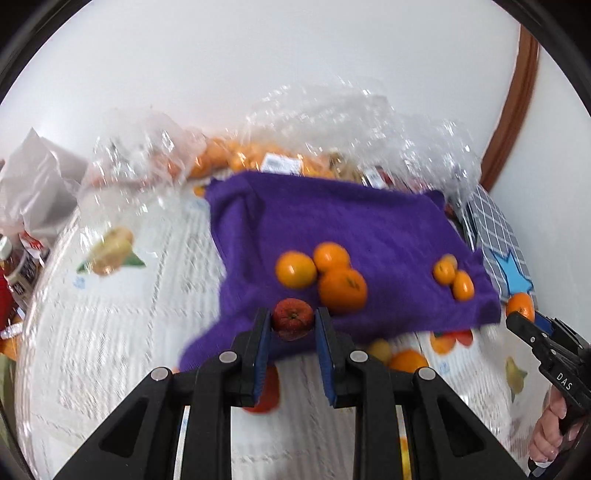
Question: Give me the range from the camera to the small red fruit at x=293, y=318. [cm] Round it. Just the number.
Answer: 12

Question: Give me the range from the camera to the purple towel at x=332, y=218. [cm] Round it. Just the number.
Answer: 29

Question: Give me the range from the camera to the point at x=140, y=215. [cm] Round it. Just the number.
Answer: 23

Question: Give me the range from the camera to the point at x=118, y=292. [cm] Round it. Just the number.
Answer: 16

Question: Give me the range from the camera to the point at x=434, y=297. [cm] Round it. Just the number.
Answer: 23

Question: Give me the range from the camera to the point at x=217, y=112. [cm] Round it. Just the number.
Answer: 33

